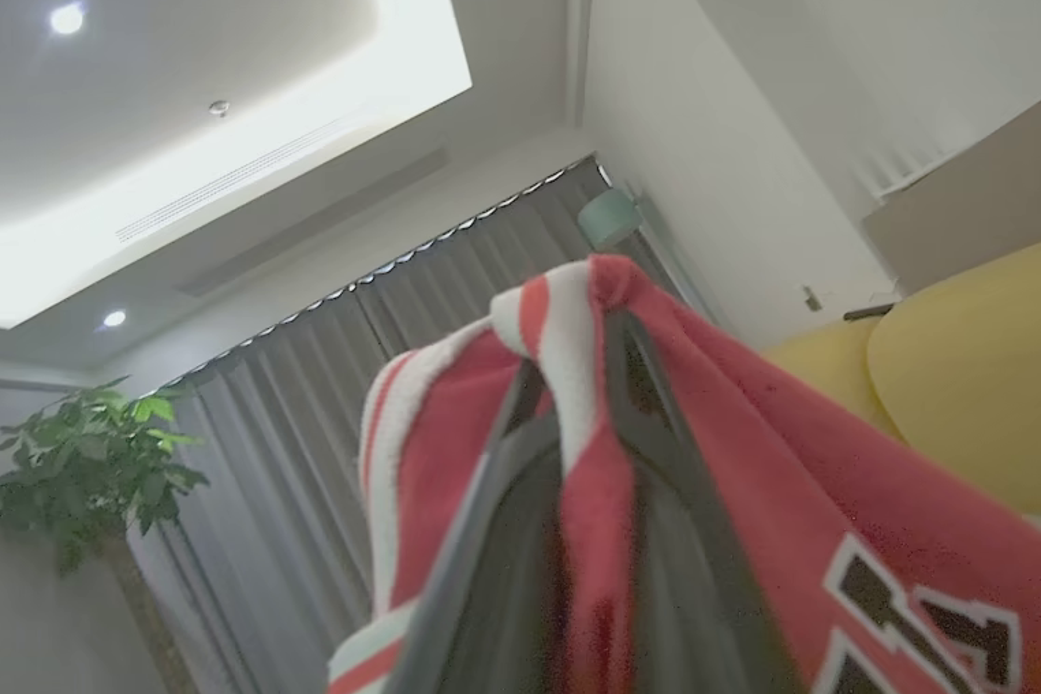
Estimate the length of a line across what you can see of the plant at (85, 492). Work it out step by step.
True span ≈ 58.4 cm
Endpoints: (45, 409), (107, 538)
Span in the image = √((107 - 45)² + (538 - 409)²) = 143 px
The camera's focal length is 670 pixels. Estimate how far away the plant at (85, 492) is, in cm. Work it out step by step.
Depth = focal length · true span / span in the image = 670 · 58.4 / 143 = 273.6 cm
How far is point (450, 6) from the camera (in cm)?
249.2
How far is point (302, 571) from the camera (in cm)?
331.9
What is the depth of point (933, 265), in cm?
162.7
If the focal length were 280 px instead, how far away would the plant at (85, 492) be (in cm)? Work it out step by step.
Depth = focal length · true span / span in the image = 280 · 58.4 / 143 = 114.3 cm
